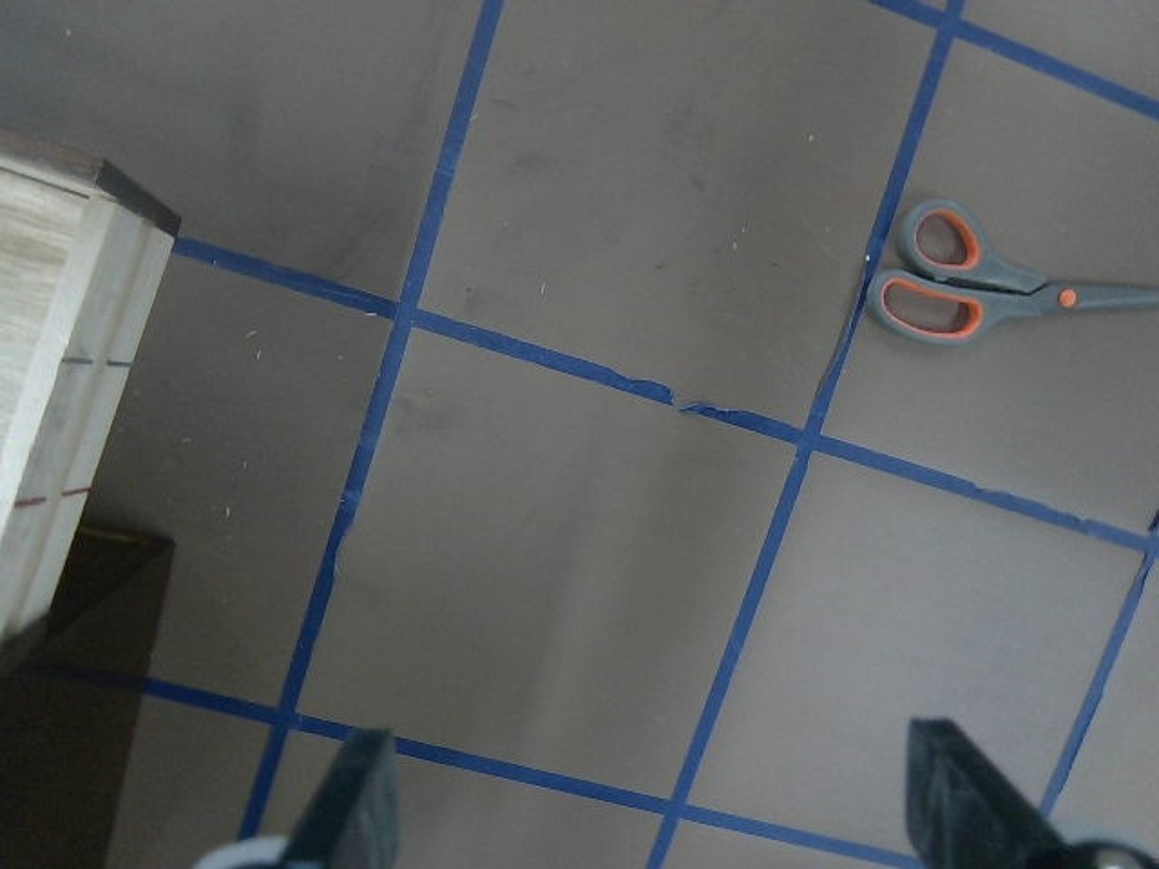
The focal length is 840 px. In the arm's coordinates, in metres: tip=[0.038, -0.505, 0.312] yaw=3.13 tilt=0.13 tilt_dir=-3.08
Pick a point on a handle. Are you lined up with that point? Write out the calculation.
Handle: pixel (980, 267)
Where the gripper would land: (537, 488)
Error right in the picture ≈ 0.256 m
Error up in the picture ≈ 0.121 m
Picture right, in the arm's axes = (cos(yaw), sin(yaw)) = (cos(3.13), sin(3.13)) = (-1.000, 0.012)
Picture up, in the arm's axes = (-sin(yaw), cos(yaw)) = (-0.012, -1.000)
Move = error right * picture right + error up * picture up = 0.256 * (-1.000, 0.012) + 0.121 * (-0.012, -1.000) = (-0.257, -0.118) m
Target = tip + move = (0.038, -0.505) + (-0.257, -0.118) = (-0.219, -0.623) m
Length of the move = sqrt((-0.257)^2 + (-0.118)^2) = 0.283 m
Lined up (within 0.02 m)? 0.283 >= 0.02, so no
